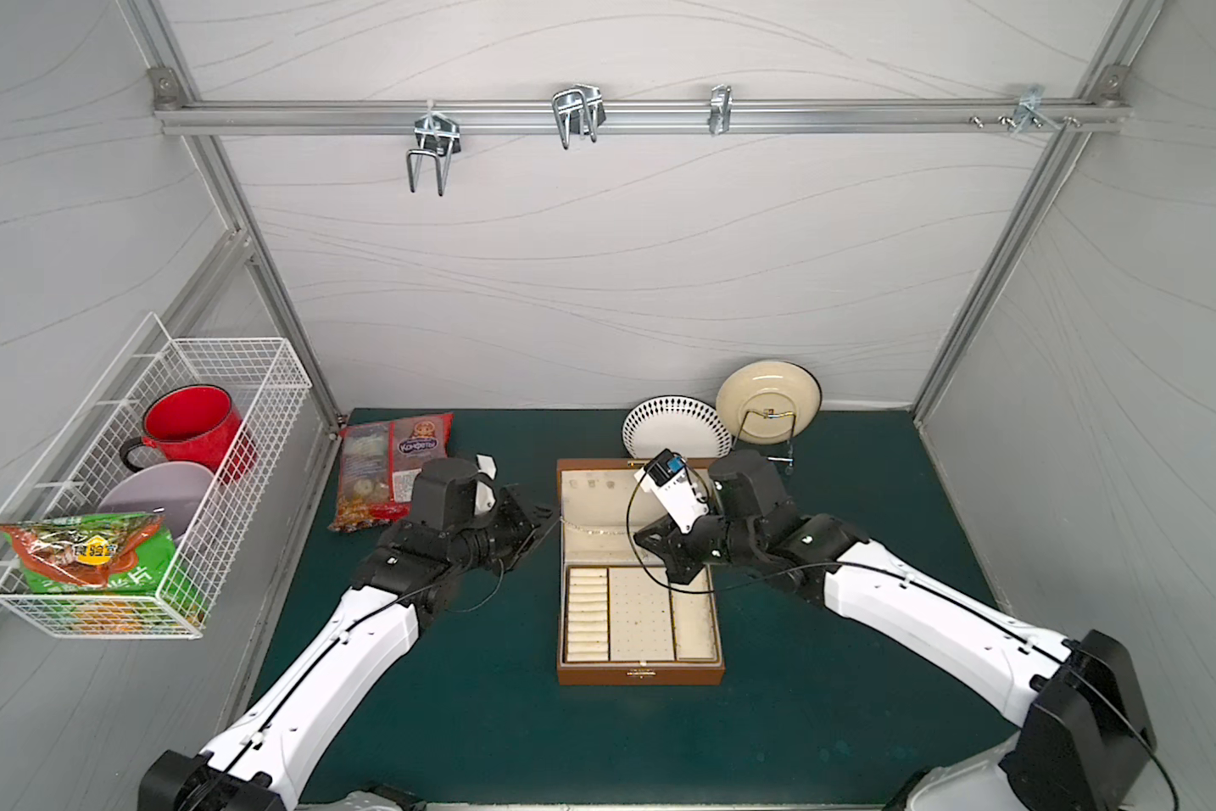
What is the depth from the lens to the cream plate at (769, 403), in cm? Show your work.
Real size: about 18.1 cm
Opposite edges: (716, 403), (822, 403)
Size in pixels = 822 - 716 = 106 px
Focal length: about 620 px
Depth = focal length * real size / size in pixels = 620 * 18.1 / 106 = 105.9 cm
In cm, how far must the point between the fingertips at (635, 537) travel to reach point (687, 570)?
10.7
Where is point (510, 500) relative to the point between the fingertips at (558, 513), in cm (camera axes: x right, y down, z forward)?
-4.8, -2.2, -9.4
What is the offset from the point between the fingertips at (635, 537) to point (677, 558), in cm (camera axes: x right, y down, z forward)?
4.3, 1.3, -9.9
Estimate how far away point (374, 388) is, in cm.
122.5
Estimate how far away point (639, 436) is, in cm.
118.0
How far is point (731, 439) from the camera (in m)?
1.137
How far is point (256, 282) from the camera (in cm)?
99.8
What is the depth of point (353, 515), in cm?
104.0
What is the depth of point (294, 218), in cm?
94.4
